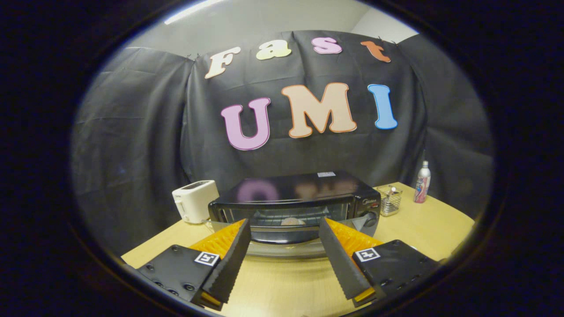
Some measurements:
How far is the toaster oven at <294, 204> from where the picture was taken? -> 240 mm.
How much farther than the spot at <382, 123> is the spot at <218, 180> from the camera? -> 188 mm.
Where along the depth axis is the spot at <245, 119>, counting from the camera? -> 738 mm.
Which of the spot at <252, 71> and the spot at <179, 229> is the camera farther from? -> The spot at <252, 71>.
Find the depth of the spot at <385, 194>. -> 405 mm.
Camera distance of the spot at <321, 68>? -> 625 mm.
Give the 3D distance separating the spot at <382, 123> and the toaster oven at <294, 204>. -> 724 mm.
What distance separates the spot at <218, 180> from the spot at <252, 71>? -> 801 mm.
